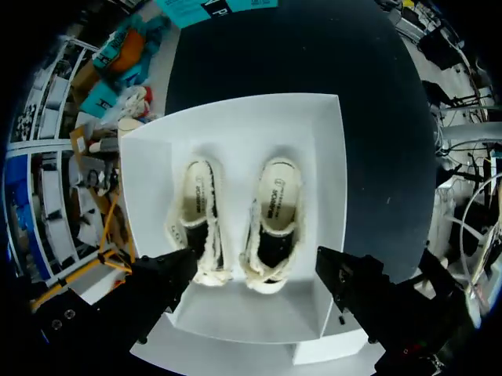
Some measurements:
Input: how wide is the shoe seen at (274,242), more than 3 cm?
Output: Yes.
